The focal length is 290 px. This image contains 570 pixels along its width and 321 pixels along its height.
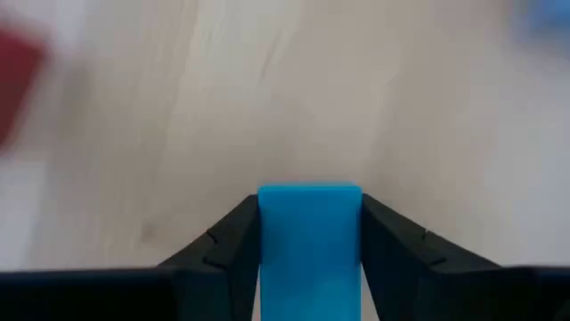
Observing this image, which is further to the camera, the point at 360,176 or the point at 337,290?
the point at 360,176

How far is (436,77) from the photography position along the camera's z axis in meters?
0.142

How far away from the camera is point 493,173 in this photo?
5.68 inches

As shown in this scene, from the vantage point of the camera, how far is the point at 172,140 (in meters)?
0.136

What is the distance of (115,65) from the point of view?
13.3cm

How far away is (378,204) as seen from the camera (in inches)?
3.76

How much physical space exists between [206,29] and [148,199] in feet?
0.275

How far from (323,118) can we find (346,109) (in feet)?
0.040

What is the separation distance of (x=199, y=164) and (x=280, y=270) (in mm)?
66

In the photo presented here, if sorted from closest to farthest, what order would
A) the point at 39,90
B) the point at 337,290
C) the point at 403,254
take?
the point at 403,254 < the point at 337,290 < the point at 39,90

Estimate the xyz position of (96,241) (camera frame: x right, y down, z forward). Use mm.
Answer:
(-88, 38, 135)

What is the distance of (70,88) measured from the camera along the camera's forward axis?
13.3 cm

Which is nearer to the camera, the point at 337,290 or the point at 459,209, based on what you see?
the point at 337,290

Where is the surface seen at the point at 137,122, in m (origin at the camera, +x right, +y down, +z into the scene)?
(-0.068, -0.017, 0.135)

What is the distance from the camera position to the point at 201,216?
0.137 m

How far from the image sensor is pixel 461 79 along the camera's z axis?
0.142 metres

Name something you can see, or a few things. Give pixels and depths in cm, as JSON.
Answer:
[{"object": "blue block", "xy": [310, 241], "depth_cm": 9.5}]

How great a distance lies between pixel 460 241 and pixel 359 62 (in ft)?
0.334
